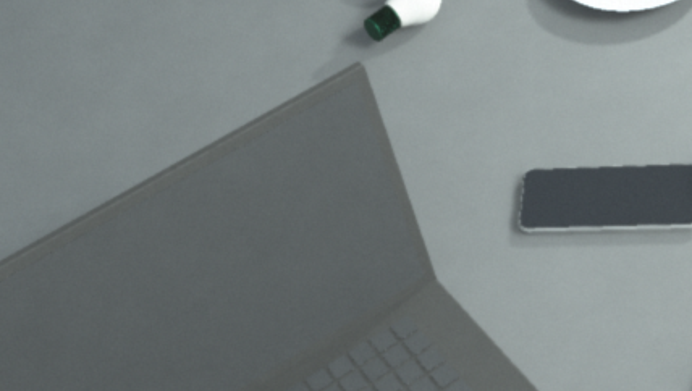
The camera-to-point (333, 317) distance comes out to 100.7 cm.
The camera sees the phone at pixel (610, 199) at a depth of 105.8 cm.
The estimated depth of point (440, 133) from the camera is 116.6 cm.
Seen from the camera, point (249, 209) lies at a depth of 92.4 cm.
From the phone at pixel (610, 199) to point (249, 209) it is 30.8 cm.
